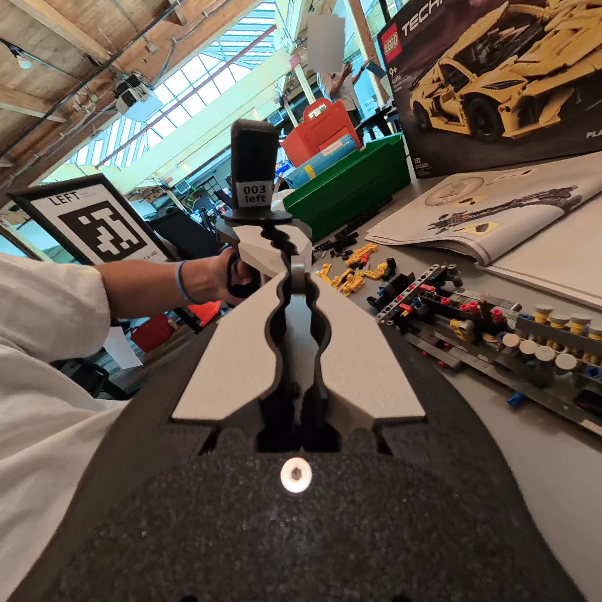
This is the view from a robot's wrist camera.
the open instruction booklet @ (x=488, y=221) vs the green bin @ (x=348, y=185) nearer:
the open instruction booklet
depth of the partly built chassis @ (x=488, y=325):
17.2 cm
proximity winner the point at (x=61, y=138) vs the point at (x=565, y=277):
the point at (x=565, y=277)
distance the green bin @ (x=348, y=185) to the point at (x=61, y=138):
569.3 cm
farther from viewpoint the point at (x=234, y=293) vs the point at (x=299, y=451):
the point at (x=234, y=293)
the point at (x=561, y=5) camera depth:
25.7 cm
depth to the point at (x=549, y=518):
11.5 cm
